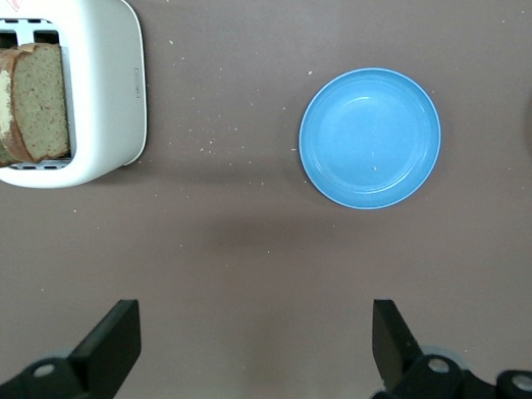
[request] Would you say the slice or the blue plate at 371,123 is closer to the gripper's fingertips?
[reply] The slice.
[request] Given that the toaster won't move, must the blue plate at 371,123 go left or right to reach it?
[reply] Left.
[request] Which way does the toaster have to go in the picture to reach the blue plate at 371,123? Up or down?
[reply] Down.
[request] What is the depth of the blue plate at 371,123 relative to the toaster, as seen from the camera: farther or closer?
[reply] Farther.
